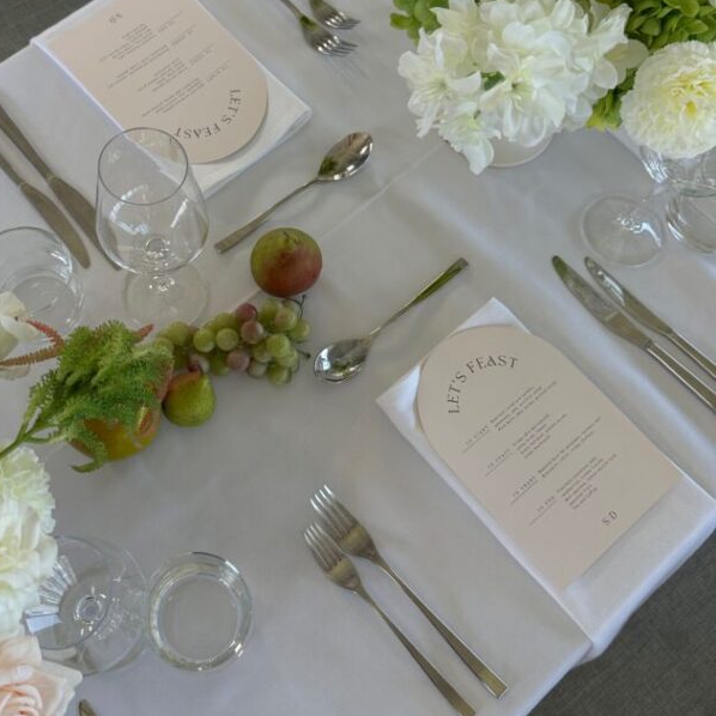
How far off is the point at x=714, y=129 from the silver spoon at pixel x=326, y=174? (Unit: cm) 33 centimeters
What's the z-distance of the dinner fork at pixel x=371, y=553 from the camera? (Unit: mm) 936 millimeters
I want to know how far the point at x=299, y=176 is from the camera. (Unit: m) 1.07 meters
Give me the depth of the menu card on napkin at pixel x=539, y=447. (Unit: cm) 96 centimeters
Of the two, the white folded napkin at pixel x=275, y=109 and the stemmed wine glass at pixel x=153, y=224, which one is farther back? The white folded napkin
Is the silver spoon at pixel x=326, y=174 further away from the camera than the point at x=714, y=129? Yes
